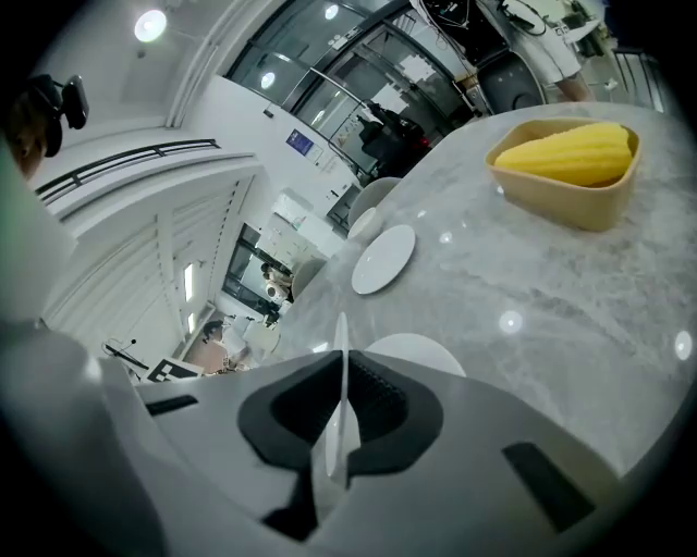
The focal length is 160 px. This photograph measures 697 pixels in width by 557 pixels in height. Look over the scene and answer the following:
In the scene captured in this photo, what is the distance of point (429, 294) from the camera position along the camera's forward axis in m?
0.18

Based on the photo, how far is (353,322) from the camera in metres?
0.27

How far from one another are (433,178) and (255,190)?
3662mm

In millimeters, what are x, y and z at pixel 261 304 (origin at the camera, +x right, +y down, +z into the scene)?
(-2683, 967, 4762)

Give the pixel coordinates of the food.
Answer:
(566, 153)

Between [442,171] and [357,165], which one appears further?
[357,165]

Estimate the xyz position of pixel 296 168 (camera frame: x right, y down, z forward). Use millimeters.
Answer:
(-940, -1944, 2666)

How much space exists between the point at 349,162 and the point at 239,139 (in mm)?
2238

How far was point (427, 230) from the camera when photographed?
249mm

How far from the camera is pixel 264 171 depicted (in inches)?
106.42

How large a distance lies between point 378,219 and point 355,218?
11.71 inches

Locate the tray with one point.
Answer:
[566,197]

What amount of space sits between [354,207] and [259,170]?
10.489 ft

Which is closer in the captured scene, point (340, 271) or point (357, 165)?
point (340, 271)

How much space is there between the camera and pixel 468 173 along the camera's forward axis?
22.8 centimetres

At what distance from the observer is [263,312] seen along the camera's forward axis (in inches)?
189.17

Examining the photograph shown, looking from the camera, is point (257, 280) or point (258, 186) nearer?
point (258, 186)

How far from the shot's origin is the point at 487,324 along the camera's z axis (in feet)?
0.36

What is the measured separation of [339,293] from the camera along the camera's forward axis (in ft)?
1.29
